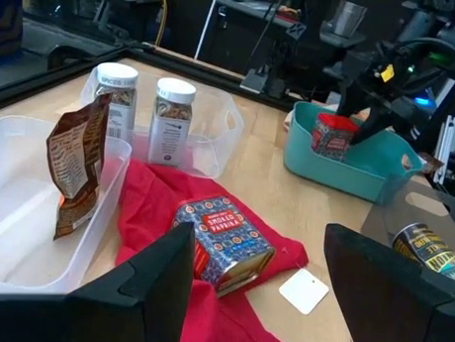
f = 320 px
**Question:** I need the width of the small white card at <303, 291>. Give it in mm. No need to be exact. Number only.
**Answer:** 35

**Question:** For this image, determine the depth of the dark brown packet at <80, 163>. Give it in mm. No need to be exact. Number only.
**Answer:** 280

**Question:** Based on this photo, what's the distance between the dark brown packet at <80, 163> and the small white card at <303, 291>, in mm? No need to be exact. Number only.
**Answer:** 244

